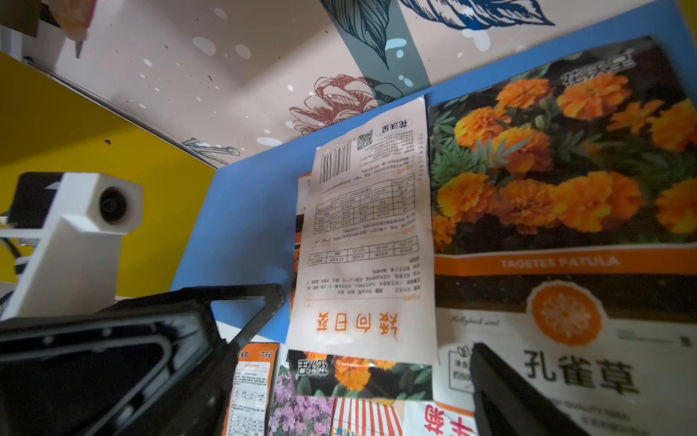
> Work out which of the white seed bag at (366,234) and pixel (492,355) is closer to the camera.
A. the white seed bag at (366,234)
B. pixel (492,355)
B.
